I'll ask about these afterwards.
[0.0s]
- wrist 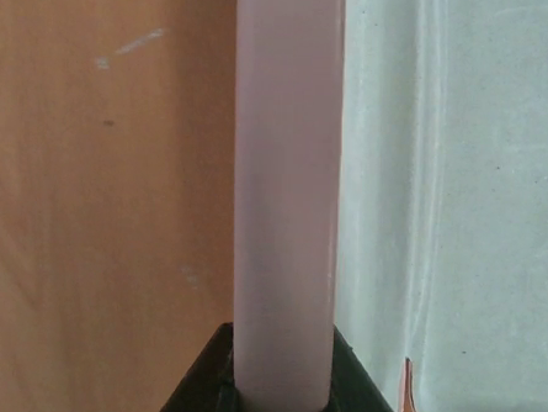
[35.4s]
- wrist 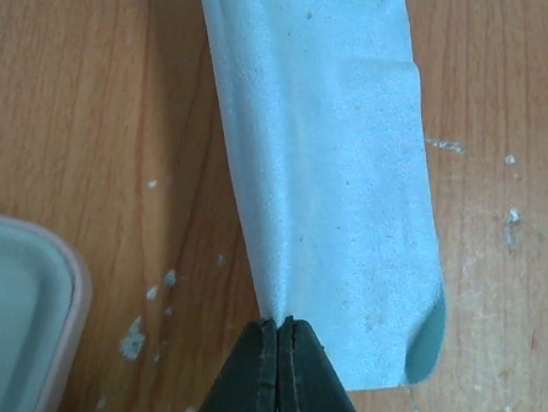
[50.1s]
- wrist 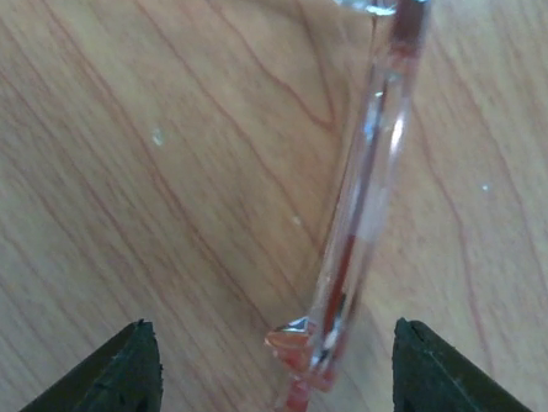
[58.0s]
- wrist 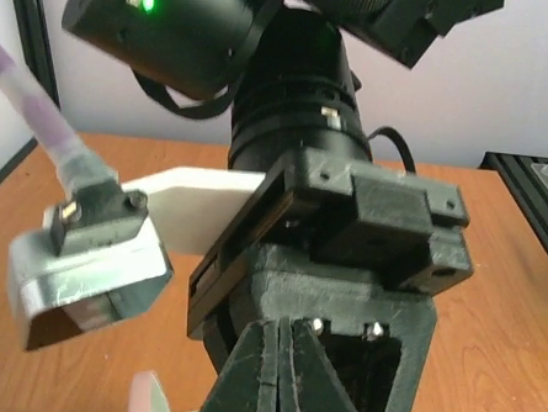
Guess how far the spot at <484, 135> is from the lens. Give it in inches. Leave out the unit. 31
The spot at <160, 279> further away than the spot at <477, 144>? nope
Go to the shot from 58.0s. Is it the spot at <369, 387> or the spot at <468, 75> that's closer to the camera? spot at <369, 387>
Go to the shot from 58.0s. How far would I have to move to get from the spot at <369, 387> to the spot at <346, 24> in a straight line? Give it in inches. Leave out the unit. 5
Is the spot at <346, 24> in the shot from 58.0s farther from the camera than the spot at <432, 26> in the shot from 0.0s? yep
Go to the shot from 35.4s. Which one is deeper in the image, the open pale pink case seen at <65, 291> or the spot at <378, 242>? spot at <378, 242>
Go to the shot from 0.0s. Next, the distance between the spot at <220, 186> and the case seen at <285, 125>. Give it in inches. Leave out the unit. 5
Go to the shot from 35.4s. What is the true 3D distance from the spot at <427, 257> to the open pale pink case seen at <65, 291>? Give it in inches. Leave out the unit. 3
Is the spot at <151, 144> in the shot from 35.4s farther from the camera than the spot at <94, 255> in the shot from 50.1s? yep
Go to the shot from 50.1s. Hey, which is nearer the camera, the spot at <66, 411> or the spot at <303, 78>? spot at <66, 411>
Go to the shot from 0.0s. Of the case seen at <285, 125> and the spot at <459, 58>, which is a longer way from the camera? spot at <459, 58>
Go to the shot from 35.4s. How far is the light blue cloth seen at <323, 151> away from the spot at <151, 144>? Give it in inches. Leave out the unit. 2
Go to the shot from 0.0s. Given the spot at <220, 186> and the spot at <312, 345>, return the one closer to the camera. spot at <312, 345>
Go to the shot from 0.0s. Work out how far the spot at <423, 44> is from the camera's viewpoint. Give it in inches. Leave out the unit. 5
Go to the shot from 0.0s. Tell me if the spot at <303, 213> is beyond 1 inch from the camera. yep
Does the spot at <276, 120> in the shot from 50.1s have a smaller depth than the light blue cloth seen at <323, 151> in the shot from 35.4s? yep
